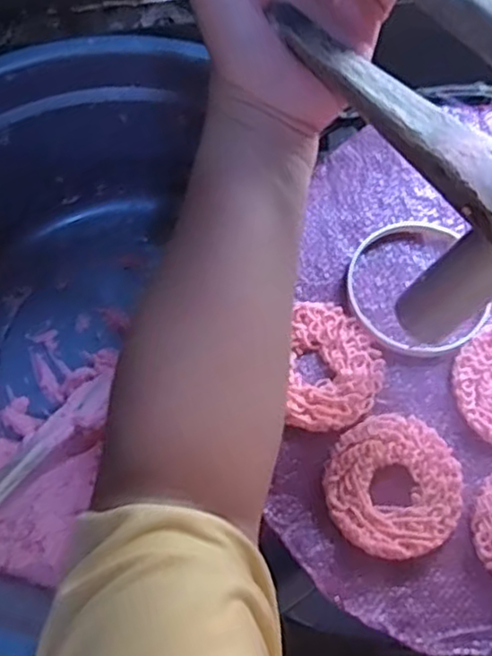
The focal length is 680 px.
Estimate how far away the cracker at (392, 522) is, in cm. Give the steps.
Opposite edges: (392, 413), (392, 560)
Real span ≈ 8.3 cm
Span in pixels = 560 − 413 = 147 px
Depth = focal length × real span / span in pixels = 680 × 8.3 / 147 = 38.4 cm
